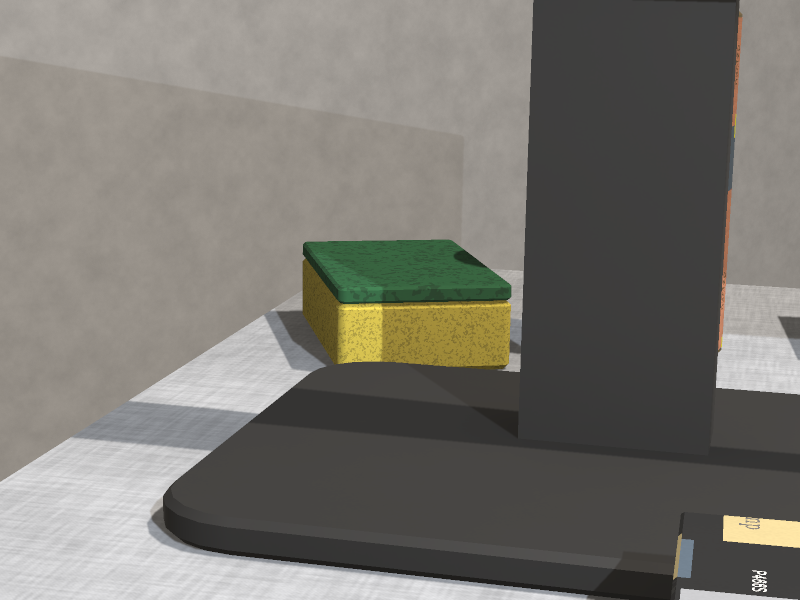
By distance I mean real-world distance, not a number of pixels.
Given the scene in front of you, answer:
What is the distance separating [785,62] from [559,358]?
136.65 inches

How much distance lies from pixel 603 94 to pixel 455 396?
0.390 feet

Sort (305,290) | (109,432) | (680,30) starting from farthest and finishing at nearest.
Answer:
(305,290) > (109,432) > (680,30)

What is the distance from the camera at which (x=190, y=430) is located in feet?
1.643

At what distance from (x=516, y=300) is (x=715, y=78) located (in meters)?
0.285

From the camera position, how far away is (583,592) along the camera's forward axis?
37.4 cm

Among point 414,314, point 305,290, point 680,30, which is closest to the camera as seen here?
point 680,30

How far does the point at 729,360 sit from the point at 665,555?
0.797 ft

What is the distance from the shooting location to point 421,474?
0.430 m

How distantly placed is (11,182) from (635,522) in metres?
2.576

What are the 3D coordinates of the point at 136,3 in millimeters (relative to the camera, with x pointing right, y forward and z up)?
(-483, 2903, 544)

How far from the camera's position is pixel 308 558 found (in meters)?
0.388

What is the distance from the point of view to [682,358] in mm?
448

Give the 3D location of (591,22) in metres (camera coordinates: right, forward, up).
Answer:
(0.053, 0.436, 0.076)

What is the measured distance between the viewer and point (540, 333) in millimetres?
457

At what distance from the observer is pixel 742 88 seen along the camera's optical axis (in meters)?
3.710

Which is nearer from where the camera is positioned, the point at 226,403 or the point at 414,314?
the point at 226,403

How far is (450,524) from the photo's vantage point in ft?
1.284

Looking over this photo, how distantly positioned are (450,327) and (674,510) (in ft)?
0.604

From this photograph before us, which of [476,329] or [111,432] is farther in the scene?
[476,329]

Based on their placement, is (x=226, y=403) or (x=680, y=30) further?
(x=226, y=403)

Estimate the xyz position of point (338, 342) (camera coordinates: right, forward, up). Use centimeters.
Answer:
(-2.2, 57.1, -1.5)

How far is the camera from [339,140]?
3177 mm
